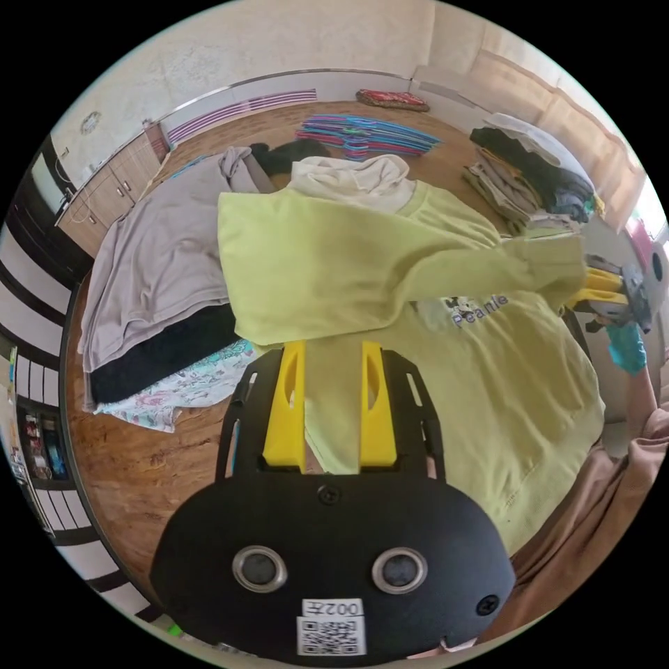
Prompt: What's the difference between how far the point at 351,411 is and how far the point at 388,456 is from the camera?
Response: roughly 15.6 centimetres

Prompt: How do the point at 263,403 and the point at 345,191 compare, which is closer to the camera?
Response: the point at 263,403

Prompt: Between the point at 356,490 and the point at 165,385, which is nearer the lens?
Response: the point at 356,490

